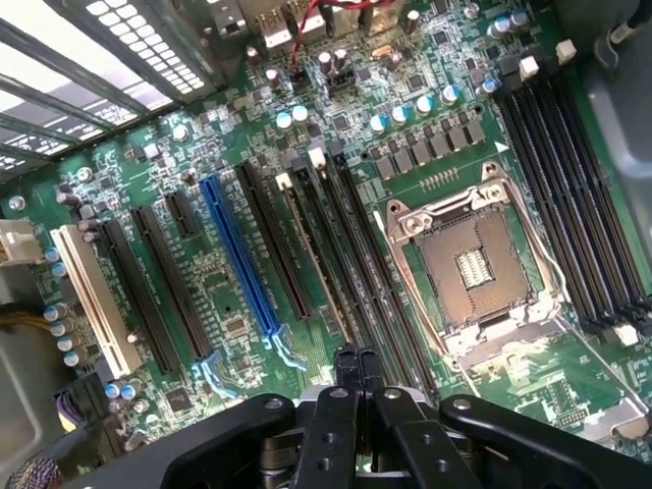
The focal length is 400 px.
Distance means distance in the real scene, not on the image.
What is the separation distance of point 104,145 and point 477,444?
0.228m

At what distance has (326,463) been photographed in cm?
7.7

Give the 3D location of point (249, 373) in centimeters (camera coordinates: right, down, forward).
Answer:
(-4.3, 7.1, 22.7)

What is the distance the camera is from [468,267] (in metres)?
0.220

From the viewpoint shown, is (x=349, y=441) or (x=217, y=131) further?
(x=217, y=131)

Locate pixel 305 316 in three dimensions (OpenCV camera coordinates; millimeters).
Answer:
(-11, 36, 214)

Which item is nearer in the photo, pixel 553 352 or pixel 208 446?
pixel 208 446

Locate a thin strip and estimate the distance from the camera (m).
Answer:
[318,255], 0.220 m

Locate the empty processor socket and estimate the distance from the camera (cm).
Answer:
(475,265), 22.0 cm

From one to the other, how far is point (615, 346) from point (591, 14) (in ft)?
0.574

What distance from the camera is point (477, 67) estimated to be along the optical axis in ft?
0.705

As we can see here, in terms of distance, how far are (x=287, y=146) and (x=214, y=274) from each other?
8.2 centimetres

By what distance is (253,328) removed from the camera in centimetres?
22.6

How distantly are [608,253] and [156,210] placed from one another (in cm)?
24.9

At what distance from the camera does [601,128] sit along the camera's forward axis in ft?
0.707

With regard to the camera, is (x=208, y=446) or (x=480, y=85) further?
(x=480, y=85)

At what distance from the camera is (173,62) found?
17.2cm

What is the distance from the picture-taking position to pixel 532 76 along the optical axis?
0.658 ft

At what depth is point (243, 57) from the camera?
0.216 metres
